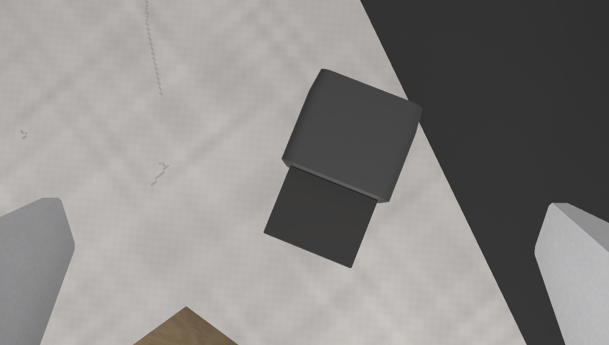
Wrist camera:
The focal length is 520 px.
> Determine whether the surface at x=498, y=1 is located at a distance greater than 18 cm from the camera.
No
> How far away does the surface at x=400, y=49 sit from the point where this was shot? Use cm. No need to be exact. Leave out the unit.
14
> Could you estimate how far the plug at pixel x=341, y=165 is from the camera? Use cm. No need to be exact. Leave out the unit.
12
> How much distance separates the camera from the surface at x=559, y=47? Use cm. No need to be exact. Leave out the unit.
14
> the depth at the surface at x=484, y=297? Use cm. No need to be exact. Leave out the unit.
13
